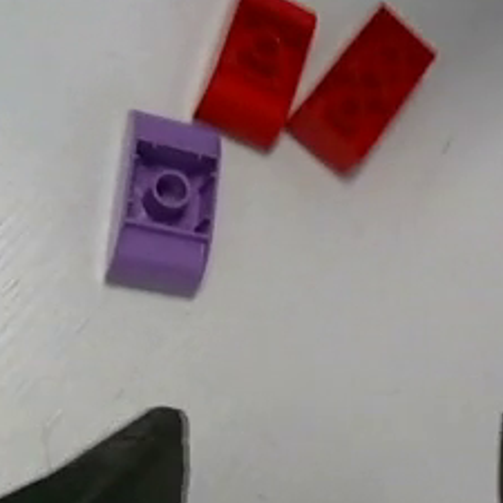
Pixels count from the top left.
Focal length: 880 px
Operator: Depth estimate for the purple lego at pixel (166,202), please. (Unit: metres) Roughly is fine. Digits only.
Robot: 0.31
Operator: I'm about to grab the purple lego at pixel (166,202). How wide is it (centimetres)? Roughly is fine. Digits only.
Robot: 3
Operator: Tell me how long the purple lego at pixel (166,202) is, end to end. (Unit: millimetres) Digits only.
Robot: 60
